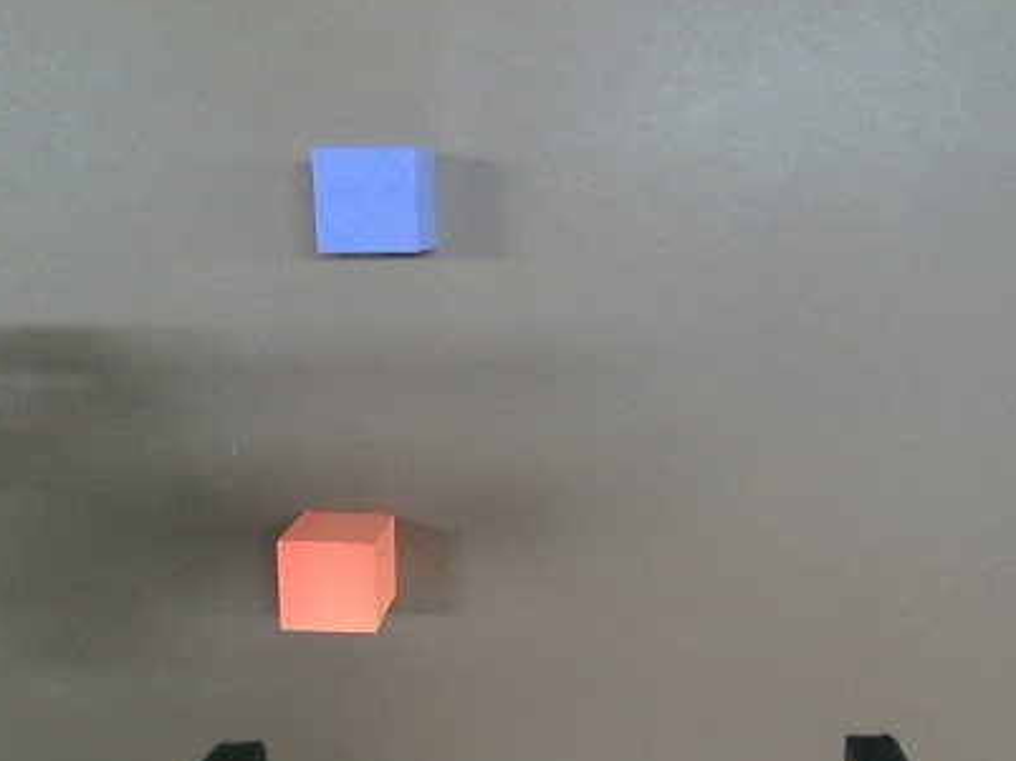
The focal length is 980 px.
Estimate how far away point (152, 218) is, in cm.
62.9
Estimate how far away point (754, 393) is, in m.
0.648
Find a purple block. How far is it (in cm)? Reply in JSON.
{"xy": [370, 200], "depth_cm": 56.5}
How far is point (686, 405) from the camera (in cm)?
65.0
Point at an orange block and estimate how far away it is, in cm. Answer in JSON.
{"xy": [339, 572], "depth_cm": 61.1}
